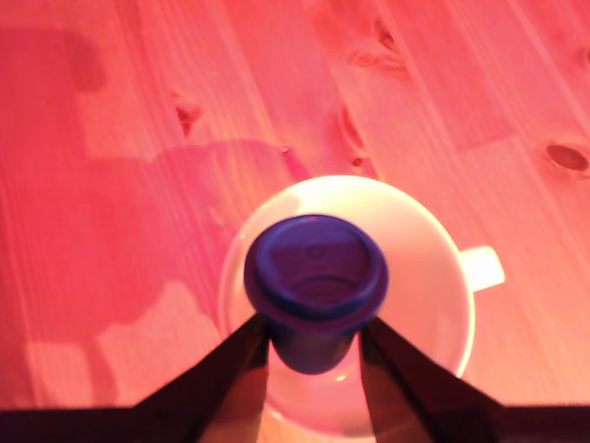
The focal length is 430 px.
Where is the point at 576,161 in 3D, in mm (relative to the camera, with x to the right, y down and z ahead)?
(169, -36, 263)

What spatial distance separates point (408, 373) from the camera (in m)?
0.088

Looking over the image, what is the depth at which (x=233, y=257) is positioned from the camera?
13.7 centimetres

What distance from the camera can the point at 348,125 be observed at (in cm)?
24.9

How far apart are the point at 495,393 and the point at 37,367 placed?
21.1cm

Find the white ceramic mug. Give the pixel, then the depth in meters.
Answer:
(436, 280), 0.152 meters

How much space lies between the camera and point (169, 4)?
258 mm

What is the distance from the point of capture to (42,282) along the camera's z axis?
20.0cm

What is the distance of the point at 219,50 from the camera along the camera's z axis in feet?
0.830

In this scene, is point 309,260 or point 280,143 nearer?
point 309,260

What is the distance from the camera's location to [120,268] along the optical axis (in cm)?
20.6

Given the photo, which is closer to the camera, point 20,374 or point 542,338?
point 20,374

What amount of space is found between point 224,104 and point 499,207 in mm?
165

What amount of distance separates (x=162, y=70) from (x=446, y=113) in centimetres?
16.6

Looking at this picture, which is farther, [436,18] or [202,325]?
[436,18]

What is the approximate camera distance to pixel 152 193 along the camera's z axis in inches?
8.67

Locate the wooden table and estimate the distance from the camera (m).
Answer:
(126, 136), 0.228 m

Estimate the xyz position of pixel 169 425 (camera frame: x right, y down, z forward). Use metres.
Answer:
(-0.017, 0.027, 0.058)

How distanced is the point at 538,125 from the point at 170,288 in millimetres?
235
